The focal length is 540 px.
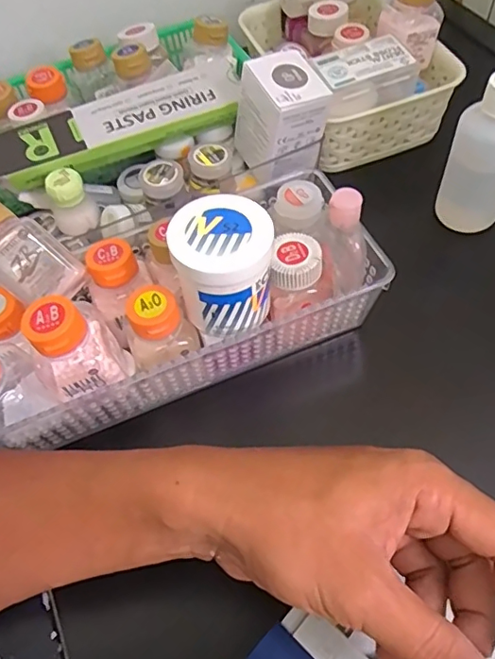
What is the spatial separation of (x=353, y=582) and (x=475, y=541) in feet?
0.195

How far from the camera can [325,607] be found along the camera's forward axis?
0.668 ft

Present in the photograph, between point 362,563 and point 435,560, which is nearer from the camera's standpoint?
point 362,563

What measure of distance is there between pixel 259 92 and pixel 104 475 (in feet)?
0.888

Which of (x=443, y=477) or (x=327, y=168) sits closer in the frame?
(x=443, y=477)

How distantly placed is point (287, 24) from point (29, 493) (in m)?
0.465

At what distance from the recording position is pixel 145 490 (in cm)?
22.9

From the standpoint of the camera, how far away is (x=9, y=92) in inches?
17.20

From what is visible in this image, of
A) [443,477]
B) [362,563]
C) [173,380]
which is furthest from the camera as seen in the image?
[173,380]

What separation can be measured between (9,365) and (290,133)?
0.241 m

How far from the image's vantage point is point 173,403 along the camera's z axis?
35.7 centimetres

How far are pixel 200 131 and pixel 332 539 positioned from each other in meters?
0.317

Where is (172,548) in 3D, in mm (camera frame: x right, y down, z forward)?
(-34, 99, 242)

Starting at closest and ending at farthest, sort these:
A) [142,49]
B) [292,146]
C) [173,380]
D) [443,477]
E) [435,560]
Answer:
[443,477] < [435,560] < [173,380] < [292,146] < [142,49]

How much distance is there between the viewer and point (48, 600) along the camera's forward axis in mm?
295

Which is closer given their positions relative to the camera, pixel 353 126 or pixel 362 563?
pixel 362 563

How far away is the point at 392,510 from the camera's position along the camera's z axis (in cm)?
22.3

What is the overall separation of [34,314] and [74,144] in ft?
0.537

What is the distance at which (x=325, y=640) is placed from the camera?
266 millimetres

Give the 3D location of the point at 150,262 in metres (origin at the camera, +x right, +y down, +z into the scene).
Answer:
(-0.066, -0.046, 0.368)

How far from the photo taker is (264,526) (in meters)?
0.213

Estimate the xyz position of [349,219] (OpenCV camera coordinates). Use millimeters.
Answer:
(60, -64, 315)

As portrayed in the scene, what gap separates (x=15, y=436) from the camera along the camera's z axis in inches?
11.67
